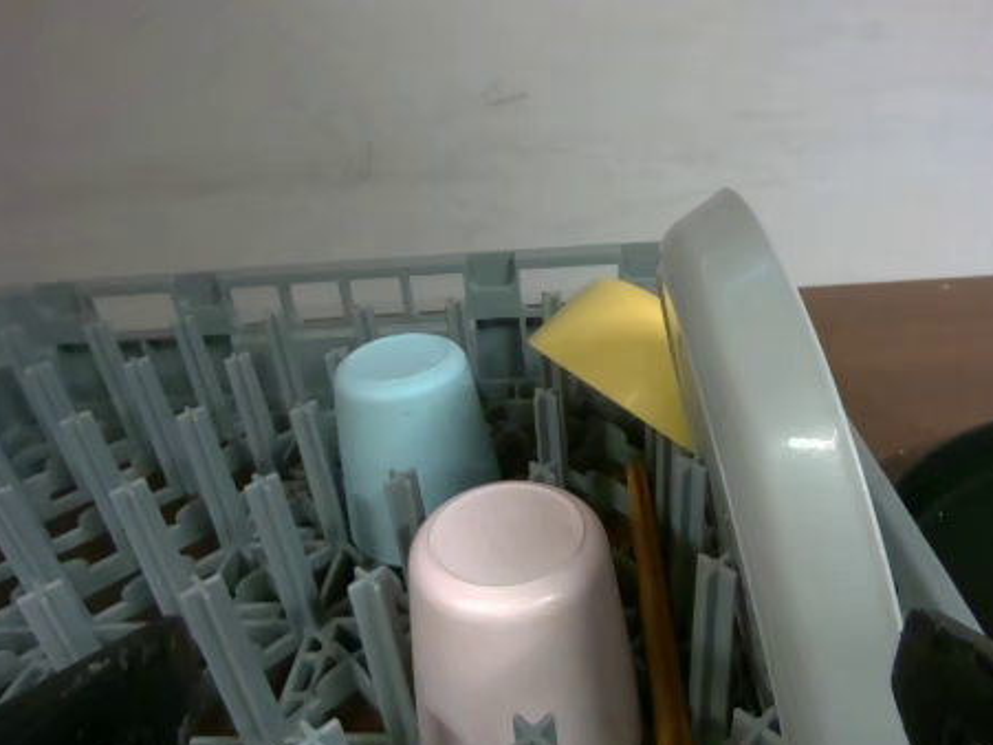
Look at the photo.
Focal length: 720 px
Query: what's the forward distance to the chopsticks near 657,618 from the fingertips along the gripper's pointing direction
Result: 123 millimeters
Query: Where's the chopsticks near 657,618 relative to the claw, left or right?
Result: Right
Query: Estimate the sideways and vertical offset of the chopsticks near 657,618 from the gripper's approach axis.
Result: 38 millimeters right / 110 millimeters down
